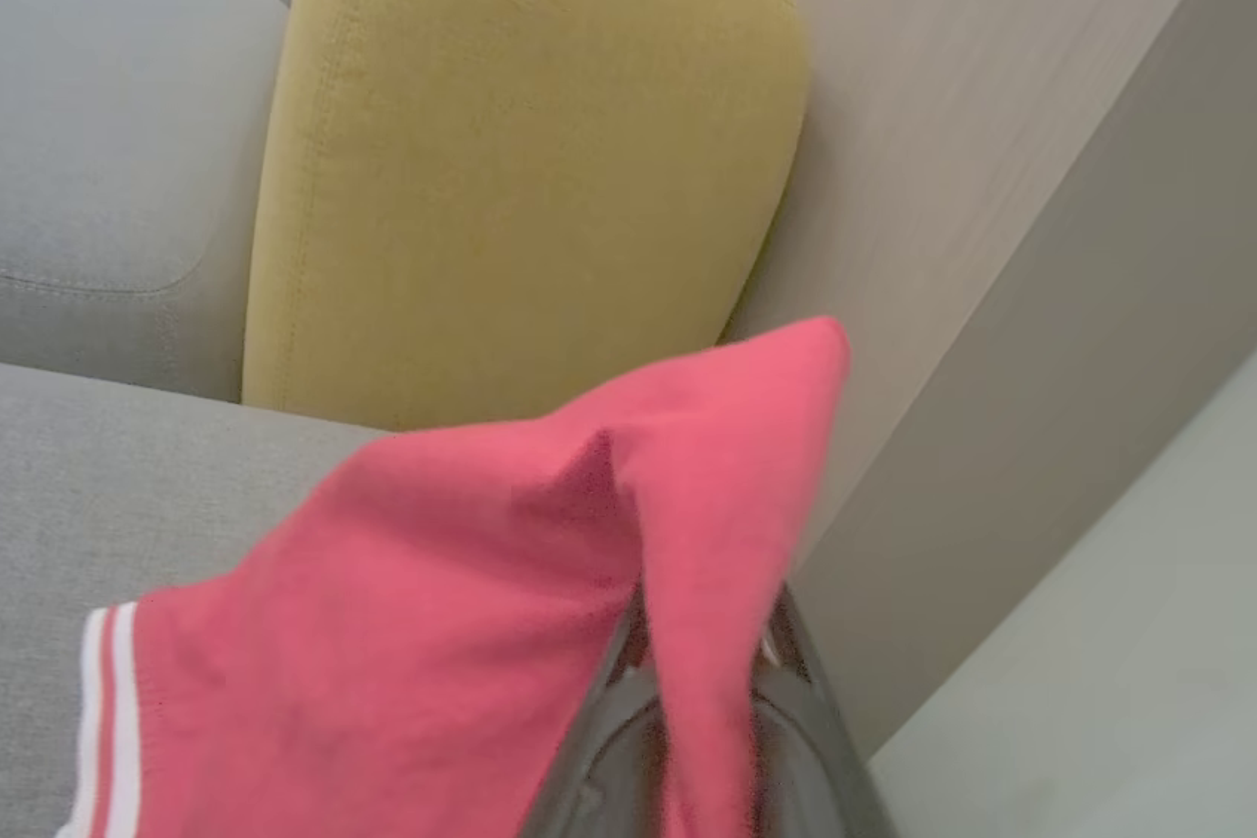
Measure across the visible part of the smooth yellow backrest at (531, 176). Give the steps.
True span ≈ 31.5 cm
Edge pixels: (263, 176), (785, 176)
Span in the image = 785 - 263 = 522 px
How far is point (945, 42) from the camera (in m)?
0.411
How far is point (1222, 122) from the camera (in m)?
0.347
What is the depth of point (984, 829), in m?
0.601
